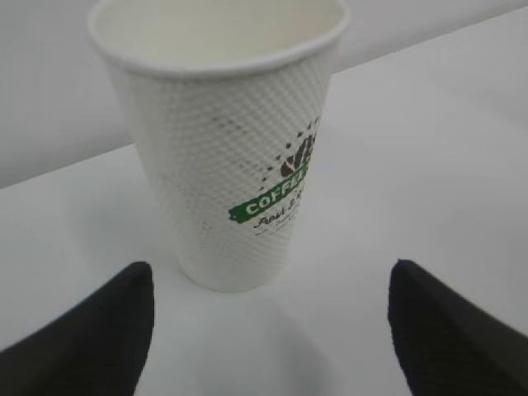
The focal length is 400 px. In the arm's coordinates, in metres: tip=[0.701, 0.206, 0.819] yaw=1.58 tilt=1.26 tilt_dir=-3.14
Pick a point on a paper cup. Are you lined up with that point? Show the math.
Paper cup: pixel (220, 82)
Where the gripper would land if lowered straight down: (264, 384)
Offset right in the image ≈ -0.016 m
Offset up in the image ≈ 0.025 m
Image right, in the arm's axes = (cos(yaw), sin(yaw)) = (cos(1.58), sin(1.58)) = (-0.009, 1.000)
Image up, in the arm's axes = (-sin(yaw), cos(yaw)) = (-1.000, -0.009)
Move = offset right × image right + offset up × image up = -0.016 × (-0.009, 1.000) + 0.025 × (-1.000, -0.009) = (-0.025, -0.016) m
New position = tip + move = (0.701, 0.206) + (-0.025, -0.016) = (0.676, 0.190) m
Distance to move = √((-0.025)² + (-0.016)²) = 0.030 m
Lined up (within 0.02 m)? 0.030 ≥ 0.02, so no
